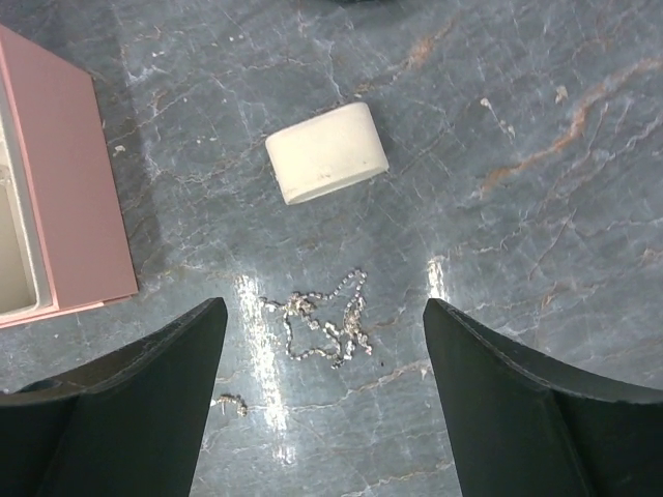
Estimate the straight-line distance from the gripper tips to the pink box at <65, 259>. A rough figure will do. ~18 centimetres
